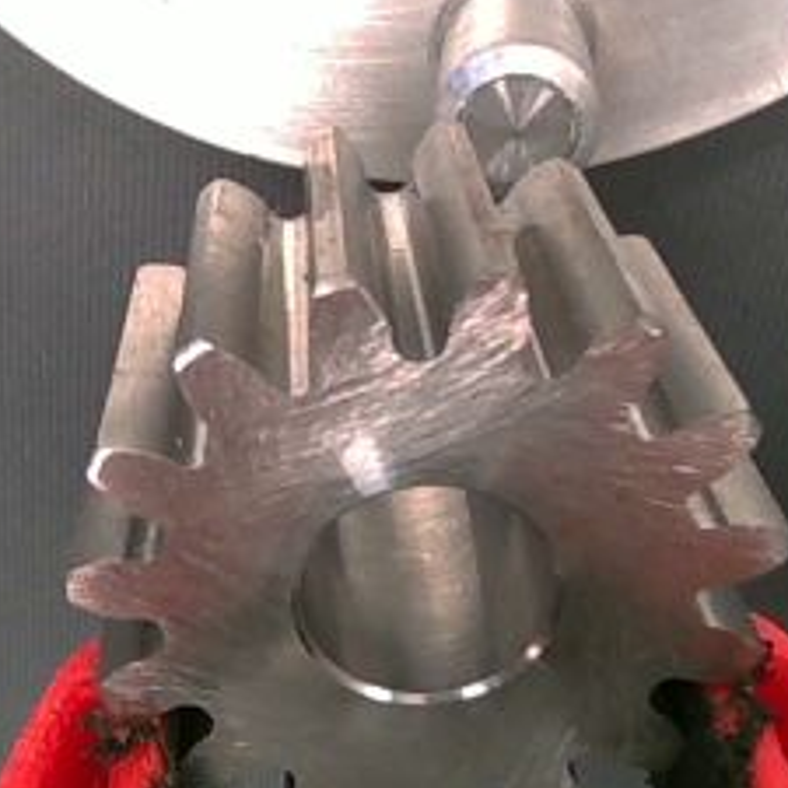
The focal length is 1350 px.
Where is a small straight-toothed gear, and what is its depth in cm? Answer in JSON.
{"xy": [369, 362], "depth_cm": 7.0}
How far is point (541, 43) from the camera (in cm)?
12.1
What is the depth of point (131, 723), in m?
0.079
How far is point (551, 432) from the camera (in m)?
0.071
